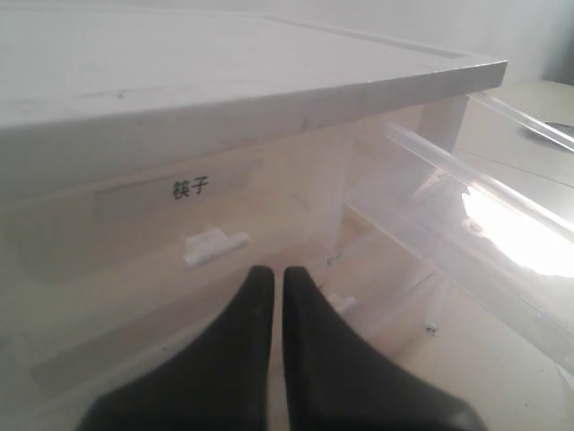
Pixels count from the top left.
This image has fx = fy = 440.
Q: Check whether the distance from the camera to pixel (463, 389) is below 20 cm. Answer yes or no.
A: No.
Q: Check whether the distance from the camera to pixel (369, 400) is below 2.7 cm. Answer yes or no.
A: No.
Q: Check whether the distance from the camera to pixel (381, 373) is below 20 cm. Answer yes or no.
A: Yes.
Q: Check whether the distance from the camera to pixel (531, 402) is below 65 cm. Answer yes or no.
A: Yes.
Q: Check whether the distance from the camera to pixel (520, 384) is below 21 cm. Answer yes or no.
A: No.
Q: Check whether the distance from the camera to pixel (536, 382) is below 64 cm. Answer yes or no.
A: Yes.
